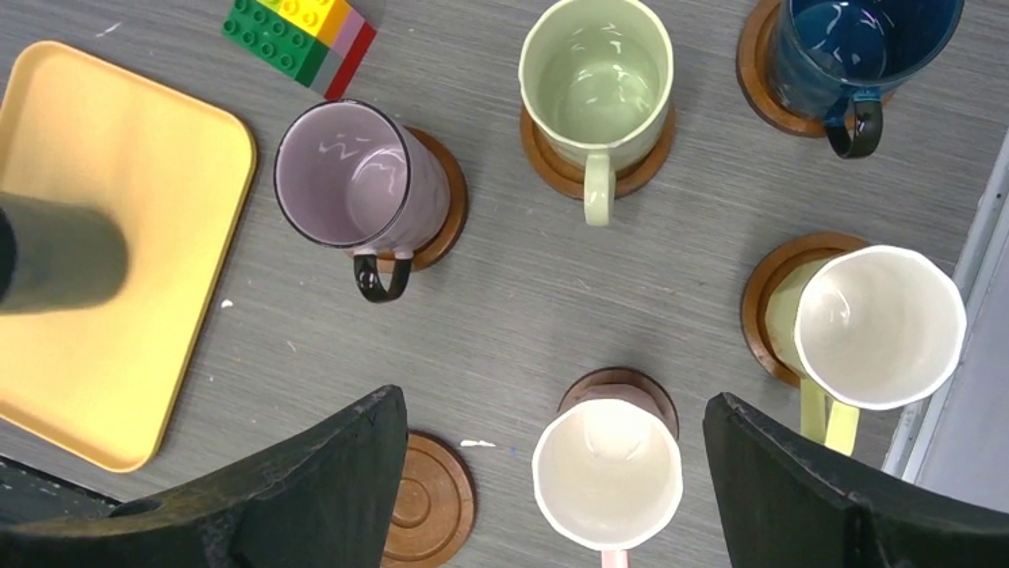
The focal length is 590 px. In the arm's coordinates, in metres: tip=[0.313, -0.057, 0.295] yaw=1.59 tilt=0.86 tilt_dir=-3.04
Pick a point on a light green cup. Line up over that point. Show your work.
Light green cup: pixel (595, 66)
Spot straight below the gripper: (600, 350)
Error right in the image ≈ -0.001 m
Error up in the image ≈ 0.197 m
Image right, in the arm's axes = (cos(yaw), sin(yaw)) = (cos(1.59), sin(1.59)) = (-0.019, 1.000)
Image up, in the arm's axes = (-sin(yaw), cos(yaw)) = (-1.000, -0.019)
Move = error right · image right + error up · image up = -0.001 · (-0.019, 1.000) + 0.197 · (-1.000, -0.019) = (-0.197, -0.005) m
Target = tip + move = (0.313, -0.057) + (-0.197, -0.005) = (0.116, -0.062) m
Distance to move = √((-0.197)² + (-0.005)²) = 0.197 m
Lined up already (within 0.02 m)? 0.197 ≥ 0.02, so no
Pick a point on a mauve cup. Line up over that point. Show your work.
Mauve cup: pixel (360, 176)
Spot straight below the gripper: (600, 350)
Error right in the image ≈ -0.176 m
Error up in the image ≈ 0.129 m
Image right, in the arm's axes = (cos(yaw), sin(yaw)) = (cos(1.59), sin(1.59)) = (-0.019, 1.000)
Image up, in the arm's axes = (-sin(yaw), cos(yaw)) = (-1.000, -0.019)
Move = error right · image right + error up · image up = -0.176 · (-0.019, 1.000) + 0.129 · (-1.000, -0.019) = (-0.126, -0.178) m
Target = tip + move = (0.313, -0.057) + (-0.126, -0.178) = (0.187, -0.235) m
Distance to move = √((-0.126)² + (-0.178)²) = 0.218 m
Lined up already (within 0.02 m)? 0.218 ≥ 0.02, so no
